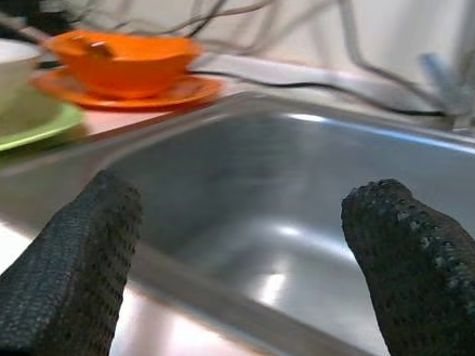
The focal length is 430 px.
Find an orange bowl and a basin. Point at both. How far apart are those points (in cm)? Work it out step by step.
Orange bowl: pixel (143, 67), depth ≈ 45.3 cm
Basin: pixel (243, 179), depth ≈ 52.6 cm
Offset in the image plane ≈ 16.2 cm
Depth offset = 52.6 - 45.3 = 7.3 cm
Total distance = sqrt(offset in the image plane^2 + depth offset^2) = sqrt(16.2^2 + 7.3^2) = 17.8 cm
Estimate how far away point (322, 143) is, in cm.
51.6
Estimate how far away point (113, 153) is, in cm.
35.2
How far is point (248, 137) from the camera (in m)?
0.511
